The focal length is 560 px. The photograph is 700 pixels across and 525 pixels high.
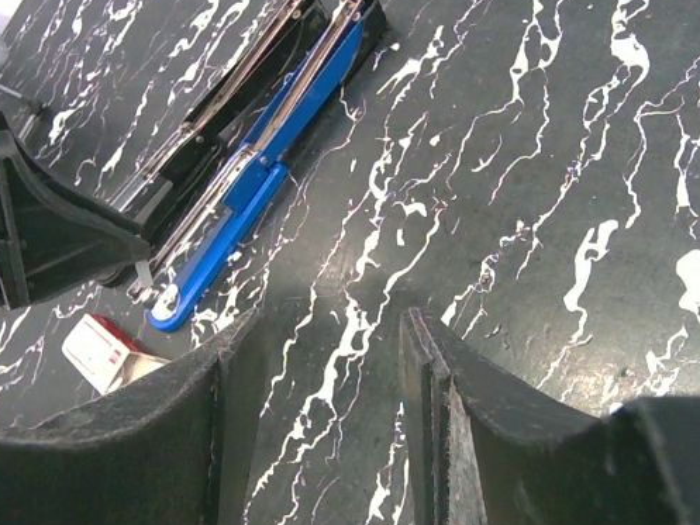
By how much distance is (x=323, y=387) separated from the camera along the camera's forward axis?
337 millimetres

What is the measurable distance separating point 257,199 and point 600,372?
254 millimetres

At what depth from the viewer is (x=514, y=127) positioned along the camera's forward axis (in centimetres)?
33.0

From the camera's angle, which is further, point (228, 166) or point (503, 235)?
point (228, 166)

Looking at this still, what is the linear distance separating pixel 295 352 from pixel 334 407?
46 millimetres

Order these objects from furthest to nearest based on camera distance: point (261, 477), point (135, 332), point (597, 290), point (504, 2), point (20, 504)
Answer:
1. point (135, 332)
2. point (504, 2)
3. point (261, 477)
4. point (597, 290)
5. point (20, 504)

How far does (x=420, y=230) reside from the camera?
13.34 inches

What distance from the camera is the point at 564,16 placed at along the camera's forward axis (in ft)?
1.109

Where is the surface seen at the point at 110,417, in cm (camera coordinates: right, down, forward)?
(-3.2, 2.1, 7.5)

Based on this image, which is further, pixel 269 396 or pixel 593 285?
pixel 269 396

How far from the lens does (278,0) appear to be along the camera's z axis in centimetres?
48.2

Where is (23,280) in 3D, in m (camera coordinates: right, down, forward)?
(-0.175, 0.010, 0.299)

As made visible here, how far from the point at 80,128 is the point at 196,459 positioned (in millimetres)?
570

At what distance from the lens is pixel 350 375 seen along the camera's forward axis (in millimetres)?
331

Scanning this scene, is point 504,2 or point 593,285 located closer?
point 593,285

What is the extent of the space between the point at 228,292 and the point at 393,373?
145 mm

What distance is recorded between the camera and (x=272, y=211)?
1.323 feet

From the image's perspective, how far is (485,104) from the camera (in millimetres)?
345

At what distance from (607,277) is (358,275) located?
0.145 m

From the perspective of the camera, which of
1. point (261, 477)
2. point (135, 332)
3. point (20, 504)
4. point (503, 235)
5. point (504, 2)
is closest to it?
point (20, 504)

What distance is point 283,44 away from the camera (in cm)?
43.3

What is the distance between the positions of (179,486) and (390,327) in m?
0.254

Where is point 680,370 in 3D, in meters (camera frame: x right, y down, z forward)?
(0.152, 0.050, 0.249)
